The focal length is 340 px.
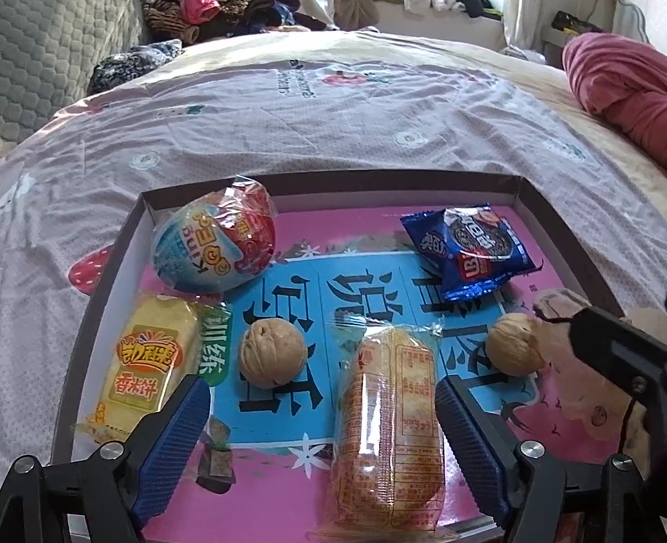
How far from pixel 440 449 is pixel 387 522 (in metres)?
0.035

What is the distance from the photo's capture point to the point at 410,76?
53.9 cm

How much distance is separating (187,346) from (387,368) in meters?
0.091

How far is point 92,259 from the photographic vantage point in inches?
8.45

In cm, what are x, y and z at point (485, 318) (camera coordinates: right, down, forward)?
(8.9, 2.7, 18.6)

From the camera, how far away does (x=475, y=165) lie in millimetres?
298

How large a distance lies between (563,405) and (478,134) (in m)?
0.314

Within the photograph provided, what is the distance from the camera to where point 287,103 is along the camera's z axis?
1.288 ft

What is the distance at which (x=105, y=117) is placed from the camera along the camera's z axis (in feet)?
1.381

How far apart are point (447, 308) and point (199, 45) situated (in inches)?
55.71

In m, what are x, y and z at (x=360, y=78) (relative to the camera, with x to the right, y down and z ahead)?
(0.047, -0.323, 0.508)

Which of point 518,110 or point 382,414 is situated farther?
point 518,110

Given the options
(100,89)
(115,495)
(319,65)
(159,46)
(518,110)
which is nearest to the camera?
(115,495)

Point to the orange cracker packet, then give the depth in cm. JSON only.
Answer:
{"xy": [388, 435], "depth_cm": 11.4}

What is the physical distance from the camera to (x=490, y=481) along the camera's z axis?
6.5 centimetres

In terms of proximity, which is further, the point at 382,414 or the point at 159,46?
the point at 159,46

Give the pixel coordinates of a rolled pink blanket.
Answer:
(665, 118)

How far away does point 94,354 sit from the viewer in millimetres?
145

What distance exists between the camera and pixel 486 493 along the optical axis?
0.065m
